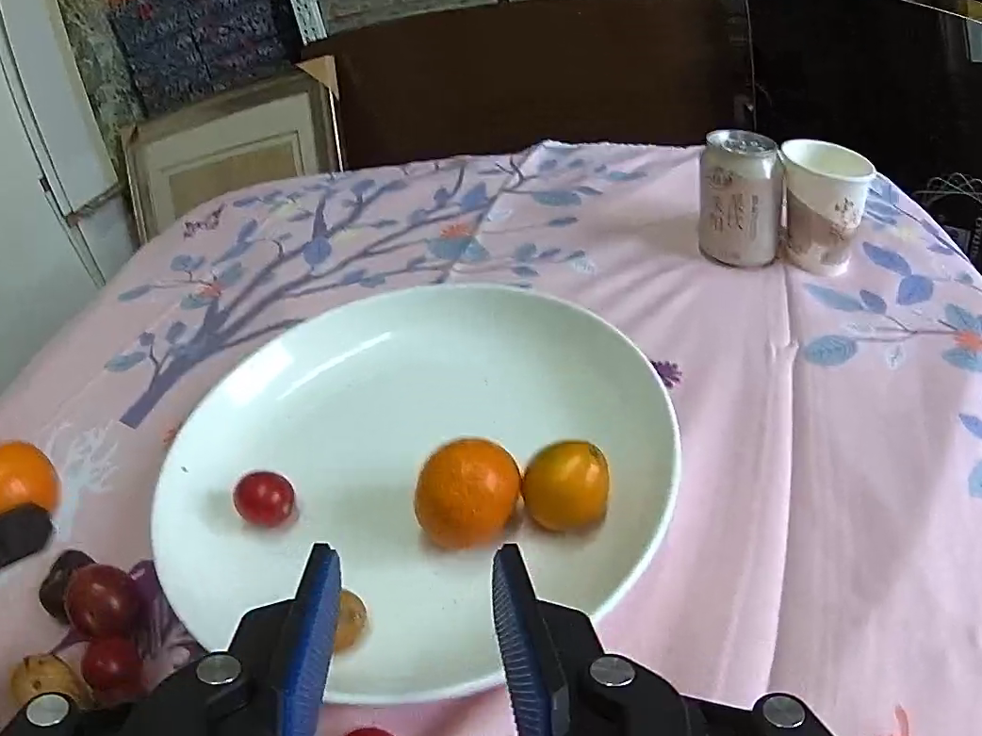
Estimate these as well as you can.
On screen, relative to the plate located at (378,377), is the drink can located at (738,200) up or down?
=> up
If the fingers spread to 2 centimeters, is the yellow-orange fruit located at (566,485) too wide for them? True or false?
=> true
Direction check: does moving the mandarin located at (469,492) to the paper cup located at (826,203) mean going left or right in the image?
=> right
